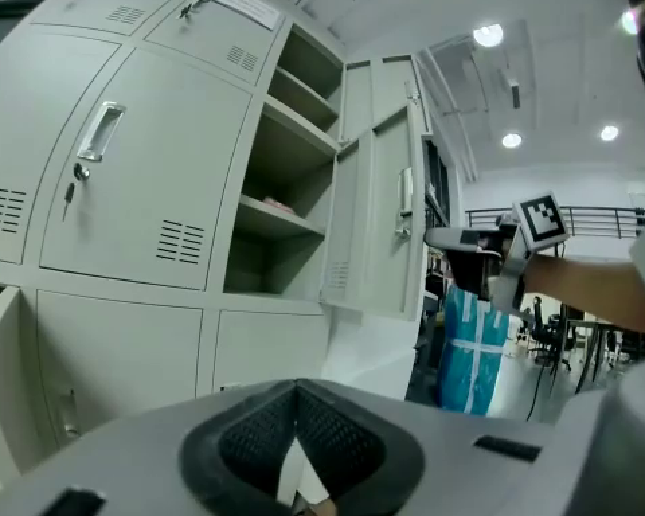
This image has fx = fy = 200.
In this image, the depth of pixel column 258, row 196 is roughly 77 centimeters.
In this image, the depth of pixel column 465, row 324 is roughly 117 centimeters.
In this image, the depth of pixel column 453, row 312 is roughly 127 centimeters.
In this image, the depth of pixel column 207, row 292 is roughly 30 centimeters.
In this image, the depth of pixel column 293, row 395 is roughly 9 centimeters.
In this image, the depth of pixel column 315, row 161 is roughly 61 centimeters.
